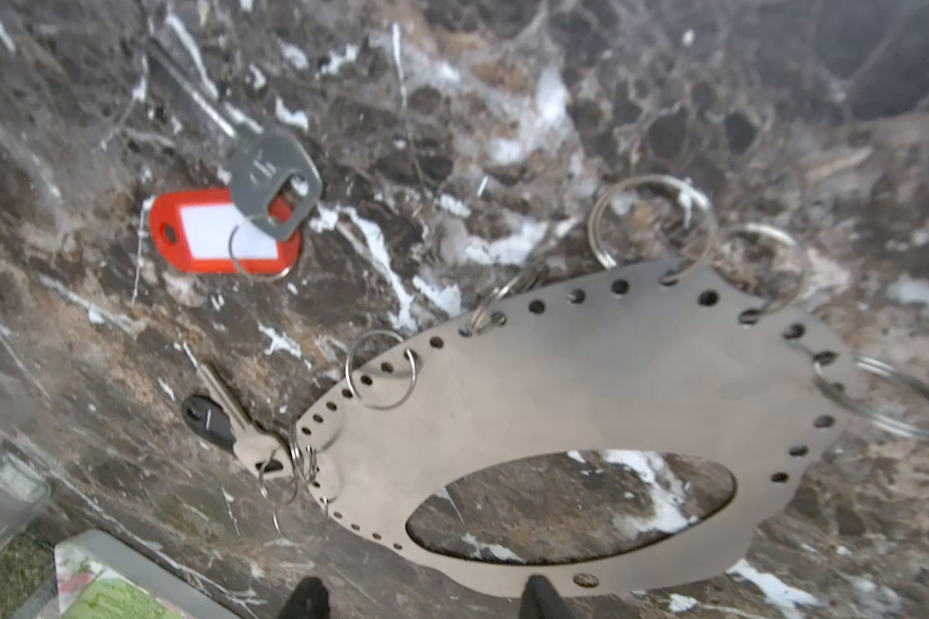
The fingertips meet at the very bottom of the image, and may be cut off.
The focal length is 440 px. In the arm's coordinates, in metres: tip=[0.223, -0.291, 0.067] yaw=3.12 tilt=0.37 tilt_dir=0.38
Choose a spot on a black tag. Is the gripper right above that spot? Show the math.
Black tag: pixel (209, 421)
Going straight down, the gripper lands at: (478, 422)
Offset right in the image ≈ -0.110 m
Offset up in the image ≈ -0.030 m
Image right, in the arm's axes = (cos(yaw), sin(yaw)) = (cos(3.12), sin(3.12)) = (-1.000, 0.022)
Image up, in the arm's axes = (-sin(yaw), cos(yaw)) = (-0.022, -1.000)
Move = offset right · image right + offset up · image up = -0.110 · (-1.000, 0.022) + (-0.030) · (-0.022, -1.000) = (0.111, 0.028) m
New position = tip + move = (0.223, -0.291) + (0.111, 0.028) = (0.334, -0.263) m
Length of the move = √(0.111² + 0.028²) = 0.114 m
Lined up (within 0.02 m)? 0.114 ≥ 0.02, so no
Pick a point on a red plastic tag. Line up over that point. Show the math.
Red plastic tag: pixel (222, 231)
Going straight down, the gripper lands at: (478, 422)
Offset right in the image ≈ -0.077 m
Offset up in the image ≈ 0.050 m
Image right, in the arm's axes = (cos(yaw), sin(yaw)) = (cos(3.12), sin(3.12)) = (-1.000, 0.022)
Image up, in the arm's axes = (-sin(yaw), cos(yaw)) = (-0.022, -1.000)
Move = offset right · image right + offset up · image up = -0.077 · (-1.000, 0.022) + 0.050 · (-0.022, -1.000) = (0.076, -0.052) m
New position = tip + move = (0.223, -0.291) + (0.076, -0.052) = (0.299, -0.343) m
Length of the move = √(0.076² + (-0.052)²) = 0.092 m
Already lined up (within 0.02 m)? 0.092 ≥ 0.02, so no
